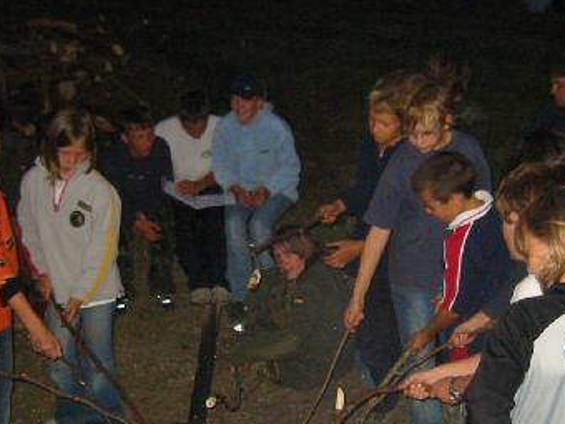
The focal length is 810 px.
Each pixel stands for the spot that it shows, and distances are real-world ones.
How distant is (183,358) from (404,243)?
8.98ft

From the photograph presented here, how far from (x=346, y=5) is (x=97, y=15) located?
6170mm

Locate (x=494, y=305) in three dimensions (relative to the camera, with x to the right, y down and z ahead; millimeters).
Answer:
(1069, 469, 4024)

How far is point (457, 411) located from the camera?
426cm

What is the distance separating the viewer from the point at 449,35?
17766 millimetres

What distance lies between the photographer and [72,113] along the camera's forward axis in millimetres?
4726

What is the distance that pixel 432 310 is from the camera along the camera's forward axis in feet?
14.9

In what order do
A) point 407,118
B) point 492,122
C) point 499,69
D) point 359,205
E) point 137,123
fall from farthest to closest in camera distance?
point 499,69
point 492,122
point 137,123
point 359,205
point 407,118

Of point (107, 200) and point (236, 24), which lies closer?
point (107, 200)

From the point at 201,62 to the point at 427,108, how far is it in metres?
11.1

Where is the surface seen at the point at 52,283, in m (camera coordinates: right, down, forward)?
(-1.37, 0.43, 4.96)

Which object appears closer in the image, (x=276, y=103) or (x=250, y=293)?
(x=250, y=293)

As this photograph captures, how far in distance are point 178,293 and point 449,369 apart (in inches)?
178

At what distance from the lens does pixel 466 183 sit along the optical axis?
156 inches

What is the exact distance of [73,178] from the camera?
477cm

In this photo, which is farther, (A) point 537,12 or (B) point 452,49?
(A) point 537,12

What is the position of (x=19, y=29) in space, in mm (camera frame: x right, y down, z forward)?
(-3574, -2481, 11514)

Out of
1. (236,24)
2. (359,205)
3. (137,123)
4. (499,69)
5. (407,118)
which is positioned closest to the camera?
(407,118)

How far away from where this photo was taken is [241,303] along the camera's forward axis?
7.05 m

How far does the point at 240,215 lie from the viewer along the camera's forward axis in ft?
22.4

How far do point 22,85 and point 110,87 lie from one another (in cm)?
149

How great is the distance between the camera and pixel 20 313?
4162mm

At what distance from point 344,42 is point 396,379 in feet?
43.0
